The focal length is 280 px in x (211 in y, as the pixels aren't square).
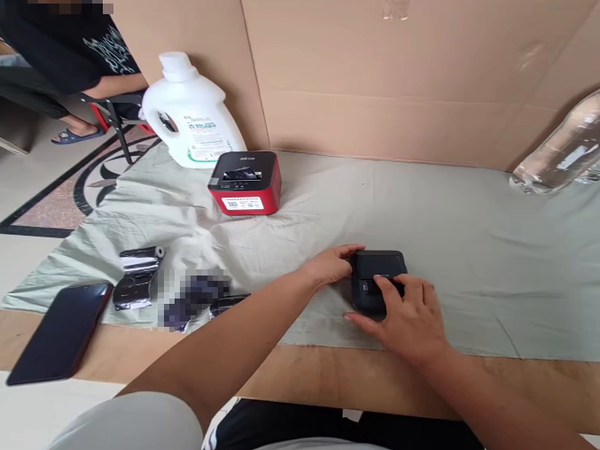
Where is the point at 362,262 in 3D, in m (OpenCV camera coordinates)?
(0.101, 0.076, 0.432)

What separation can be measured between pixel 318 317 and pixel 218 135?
1.714 ft

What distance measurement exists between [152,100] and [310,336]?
628mm

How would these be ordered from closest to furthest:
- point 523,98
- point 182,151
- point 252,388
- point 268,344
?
1. point 268,344
2. point 252,388
3. point 523,98
4. point 182,151

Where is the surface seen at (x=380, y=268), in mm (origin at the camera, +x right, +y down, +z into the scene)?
(127, 88, 423)

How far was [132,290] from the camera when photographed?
1.582ft

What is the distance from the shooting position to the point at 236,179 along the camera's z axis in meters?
0.54

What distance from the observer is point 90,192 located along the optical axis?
1.45m

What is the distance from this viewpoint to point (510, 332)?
1.318 feet

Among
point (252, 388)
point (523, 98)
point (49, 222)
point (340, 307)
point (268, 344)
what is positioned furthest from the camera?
point (49, 222)

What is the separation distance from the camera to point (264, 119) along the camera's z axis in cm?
67.4

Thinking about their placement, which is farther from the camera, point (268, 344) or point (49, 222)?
point (49, 222)

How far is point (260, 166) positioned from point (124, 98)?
0.96m

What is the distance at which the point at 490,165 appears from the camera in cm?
64.8

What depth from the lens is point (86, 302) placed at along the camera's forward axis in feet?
1.57

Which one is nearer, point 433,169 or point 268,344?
point 268,344

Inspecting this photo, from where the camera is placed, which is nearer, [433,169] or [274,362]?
[274,362]

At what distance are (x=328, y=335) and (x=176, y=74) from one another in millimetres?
638

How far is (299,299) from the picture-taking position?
0.36 metres

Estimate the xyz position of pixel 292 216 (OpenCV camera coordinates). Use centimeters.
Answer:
(-1.2, -2.4, 57.7)

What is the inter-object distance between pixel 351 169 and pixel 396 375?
0.55 metres

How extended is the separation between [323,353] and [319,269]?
6.23 inches

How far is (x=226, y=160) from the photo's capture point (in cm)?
57.0
